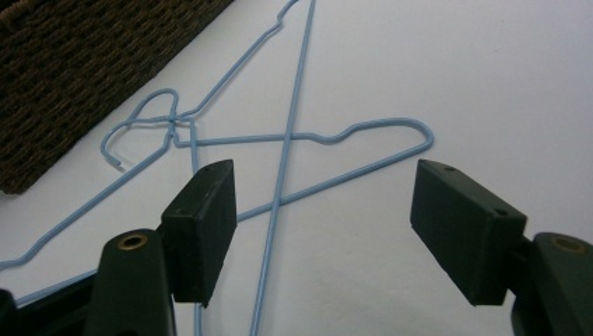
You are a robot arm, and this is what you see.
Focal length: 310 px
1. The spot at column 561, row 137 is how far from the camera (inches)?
7.3 inches
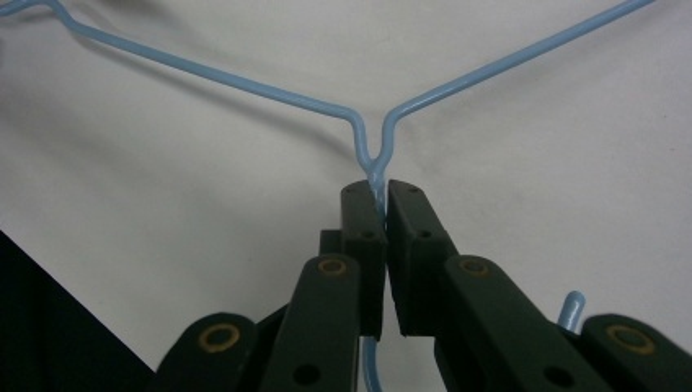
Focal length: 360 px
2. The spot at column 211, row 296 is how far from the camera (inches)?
5.9 inches
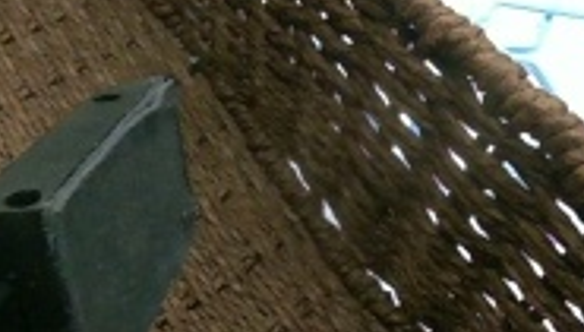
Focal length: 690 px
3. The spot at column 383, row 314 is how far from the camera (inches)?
8.7 inches
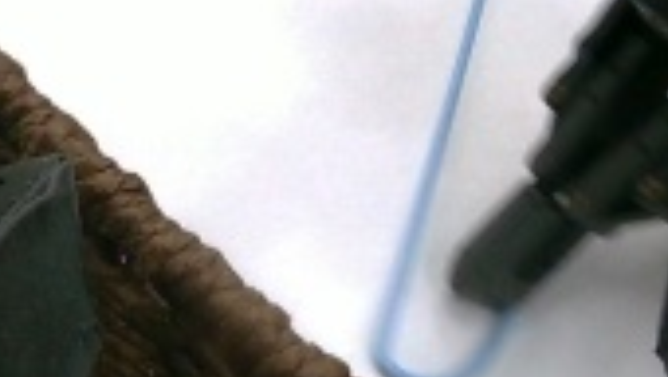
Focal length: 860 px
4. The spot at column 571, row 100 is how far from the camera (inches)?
10.2 inches
